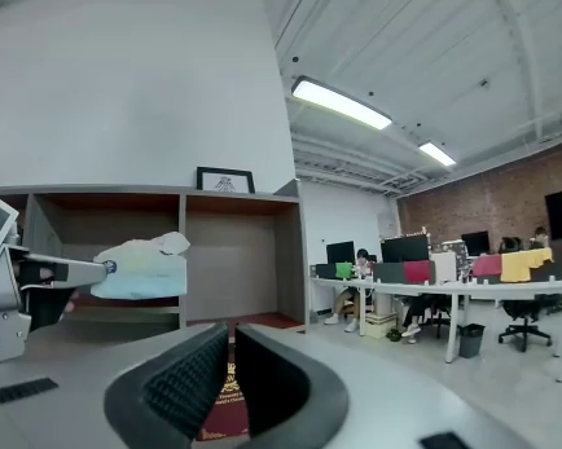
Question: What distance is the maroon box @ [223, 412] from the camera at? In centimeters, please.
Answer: 31.1 cm

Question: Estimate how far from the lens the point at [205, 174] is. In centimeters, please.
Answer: 46.6 cm

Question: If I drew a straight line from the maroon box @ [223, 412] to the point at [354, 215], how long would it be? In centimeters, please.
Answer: 447.7 cm

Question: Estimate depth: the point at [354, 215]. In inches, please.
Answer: 172.9 in

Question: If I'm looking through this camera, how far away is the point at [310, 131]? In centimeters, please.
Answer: 271.3 cm

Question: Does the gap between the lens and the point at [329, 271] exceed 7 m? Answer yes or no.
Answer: No

